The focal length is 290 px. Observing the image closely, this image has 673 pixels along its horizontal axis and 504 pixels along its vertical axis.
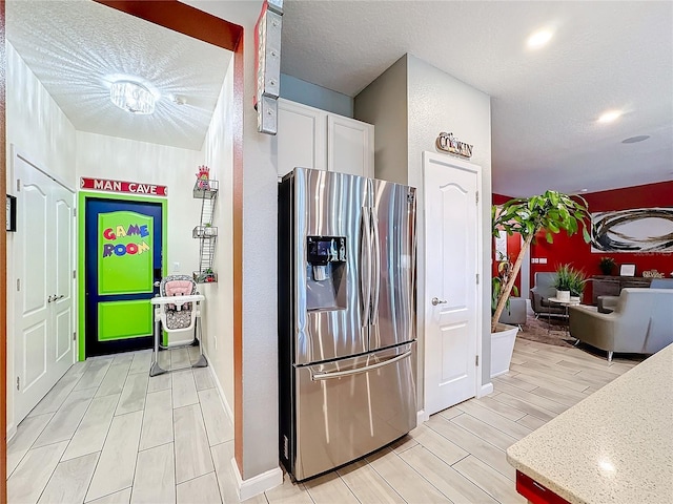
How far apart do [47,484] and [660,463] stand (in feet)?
8.99

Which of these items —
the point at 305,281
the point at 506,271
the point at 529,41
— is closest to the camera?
the point at 305,281

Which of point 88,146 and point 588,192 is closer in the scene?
point 88,146

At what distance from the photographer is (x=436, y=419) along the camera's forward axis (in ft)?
7.77

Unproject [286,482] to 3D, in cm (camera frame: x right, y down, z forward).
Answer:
(-30, 137, 170)

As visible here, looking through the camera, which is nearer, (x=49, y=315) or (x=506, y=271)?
(x=49, y=315)

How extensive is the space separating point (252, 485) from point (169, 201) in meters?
3.76

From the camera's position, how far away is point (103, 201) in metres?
3.80

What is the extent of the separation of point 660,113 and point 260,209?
14.7 feet

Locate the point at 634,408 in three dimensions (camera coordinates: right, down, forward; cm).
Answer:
(87, 46, 84)

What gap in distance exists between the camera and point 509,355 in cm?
331

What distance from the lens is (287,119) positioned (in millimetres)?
2129

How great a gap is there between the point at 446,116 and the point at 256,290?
2187mm

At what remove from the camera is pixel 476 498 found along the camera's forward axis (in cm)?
158

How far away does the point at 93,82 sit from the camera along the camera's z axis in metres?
2.57

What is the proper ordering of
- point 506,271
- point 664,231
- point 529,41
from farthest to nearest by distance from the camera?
point 664,231 > point 506,271 > point 529,41

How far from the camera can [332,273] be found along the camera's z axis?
184 cm

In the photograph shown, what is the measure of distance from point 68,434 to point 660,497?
10.4ft

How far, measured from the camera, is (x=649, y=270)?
5934 millimetres

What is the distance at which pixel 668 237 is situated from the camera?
18.7 feet

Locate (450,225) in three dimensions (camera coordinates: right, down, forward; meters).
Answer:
(1.01, -0.24, 2.54)

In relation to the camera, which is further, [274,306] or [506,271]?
[506,271]

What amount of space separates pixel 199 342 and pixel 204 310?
517 mm
